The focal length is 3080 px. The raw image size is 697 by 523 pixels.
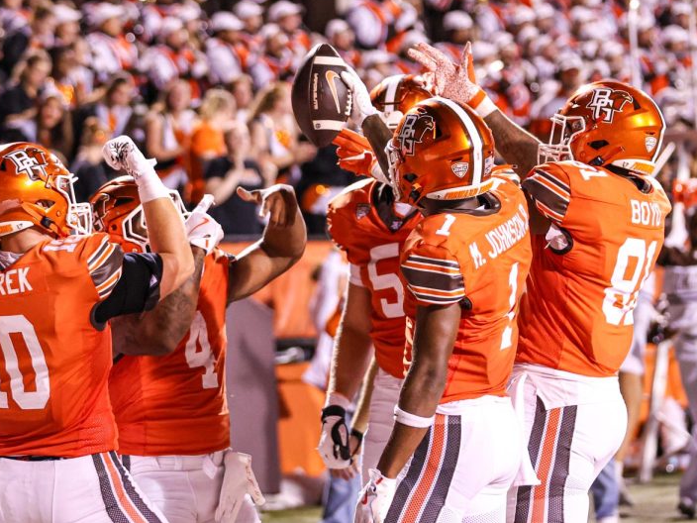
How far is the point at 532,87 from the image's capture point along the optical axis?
37.4 m

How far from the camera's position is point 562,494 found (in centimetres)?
1072

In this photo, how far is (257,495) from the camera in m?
10.9

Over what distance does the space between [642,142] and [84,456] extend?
265 cm

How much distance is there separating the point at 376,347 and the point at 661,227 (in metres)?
1.30

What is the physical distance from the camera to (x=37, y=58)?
27.3 meters

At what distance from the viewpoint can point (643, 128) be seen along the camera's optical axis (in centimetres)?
1109

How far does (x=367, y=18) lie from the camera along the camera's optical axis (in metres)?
37.7

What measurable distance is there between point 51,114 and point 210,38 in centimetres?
873

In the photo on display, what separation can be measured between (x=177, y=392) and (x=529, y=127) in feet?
81.7

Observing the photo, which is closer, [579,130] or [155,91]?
[579,130]

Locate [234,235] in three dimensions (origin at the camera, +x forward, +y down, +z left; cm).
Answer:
(2551, -22, 95)

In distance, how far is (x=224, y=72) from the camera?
33.2 m

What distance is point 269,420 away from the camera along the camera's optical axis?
889 inches

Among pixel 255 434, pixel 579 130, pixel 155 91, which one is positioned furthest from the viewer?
pixel 155 91

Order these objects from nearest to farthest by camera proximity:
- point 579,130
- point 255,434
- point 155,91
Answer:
point 579,130
point 255,434
point 155,91

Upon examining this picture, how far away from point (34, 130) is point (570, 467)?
1634 cm

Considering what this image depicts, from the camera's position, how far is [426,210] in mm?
10117

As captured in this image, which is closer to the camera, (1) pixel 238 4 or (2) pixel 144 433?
(2) pixel 144 433

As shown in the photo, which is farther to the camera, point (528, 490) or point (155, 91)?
point (155, 91)

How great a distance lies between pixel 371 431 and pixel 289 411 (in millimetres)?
12152

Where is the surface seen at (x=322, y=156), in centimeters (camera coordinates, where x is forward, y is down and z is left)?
(2922, -99, 25)

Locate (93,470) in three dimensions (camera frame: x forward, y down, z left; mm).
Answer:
(9553, 648, 793)
